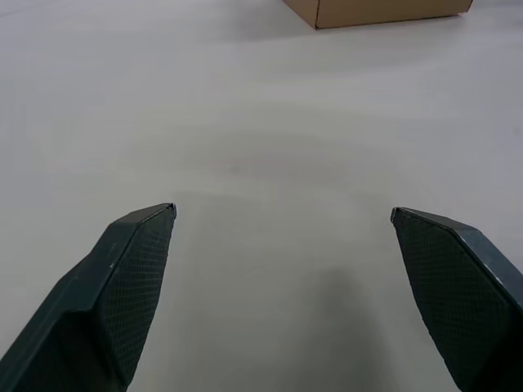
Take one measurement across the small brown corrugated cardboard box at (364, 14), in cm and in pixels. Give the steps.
True span ≈ 14.1 cm
Endpoints: (298, 14), (456, 14)
Apparent span = 456 - 298 = 158 px
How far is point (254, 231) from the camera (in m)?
0.120
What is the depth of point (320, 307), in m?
0.101
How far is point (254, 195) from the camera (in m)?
0.132
